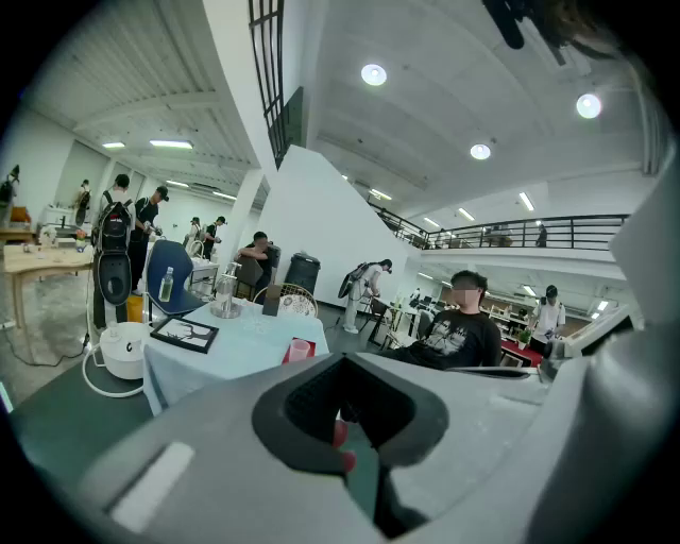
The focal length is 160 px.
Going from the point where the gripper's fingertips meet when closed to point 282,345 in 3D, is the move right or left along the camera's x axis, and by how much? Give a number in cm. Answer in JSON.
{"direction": "left", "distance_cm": 24.3}

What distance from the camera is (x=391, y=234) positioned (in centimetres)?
395.7

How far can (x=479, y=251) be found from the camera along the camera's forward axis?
11.762 ft

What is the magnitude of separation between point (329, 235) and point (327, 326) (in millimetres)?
1973

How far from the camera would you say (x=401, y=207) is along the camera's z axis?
551.3 centimetres

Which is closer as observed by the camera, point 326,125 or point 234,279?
point 234,279

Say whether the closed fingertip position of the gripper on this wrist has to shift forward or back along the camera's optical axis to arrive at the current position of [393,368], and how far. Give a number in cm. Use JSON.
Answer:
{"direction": "back", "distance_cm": 2.8}

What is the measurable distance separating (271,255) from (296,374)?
2409 millimetres

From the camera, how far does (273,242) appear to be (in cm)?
321.8

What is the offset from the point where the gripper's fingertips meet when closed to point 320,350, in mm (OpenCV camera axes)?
(-98, 266, 525)

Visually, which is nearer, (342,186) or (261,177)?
(261,177)

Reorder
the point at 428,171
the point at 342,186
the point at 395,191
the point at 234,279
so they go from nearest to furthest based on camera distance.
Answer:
the point at 234,279, the point at 342,186, the point at 428,171, the point at 395,191

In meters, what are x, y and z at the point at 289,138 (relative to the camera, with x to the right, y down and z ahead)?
(-1.340, -3.491, 3.306)

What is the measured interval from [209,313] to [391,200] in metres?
6.370

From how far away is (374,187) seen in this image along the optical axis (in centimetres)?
551.8

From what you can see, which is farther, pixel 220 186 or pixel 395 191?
pixel 395 191

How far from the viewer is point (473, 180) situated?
3644mm

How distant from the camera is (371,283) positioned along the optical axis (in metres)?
2.753

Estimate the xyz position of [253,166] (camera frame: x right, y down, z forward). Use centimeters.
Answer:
(-159.4, -195.3, 237.2)

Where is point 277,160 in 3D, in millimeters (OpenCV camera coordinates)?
(-1519, -2700, 3219)

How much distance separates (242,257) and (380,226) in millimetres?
3147

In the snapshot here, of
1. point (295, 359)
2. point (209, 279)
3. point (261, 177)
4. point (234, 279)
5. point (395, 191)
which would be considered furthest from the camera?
point (395, 191)

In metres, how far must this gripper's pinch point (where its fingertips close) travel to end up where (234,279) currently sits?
0.608

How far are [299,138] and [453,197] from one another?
525.6 cm

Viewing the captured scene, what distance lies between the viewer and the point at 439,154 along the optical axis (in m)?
3.552

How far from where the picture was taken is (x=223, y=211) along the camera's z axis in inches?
160.65

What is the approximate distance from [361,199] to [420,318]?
302.5 cm
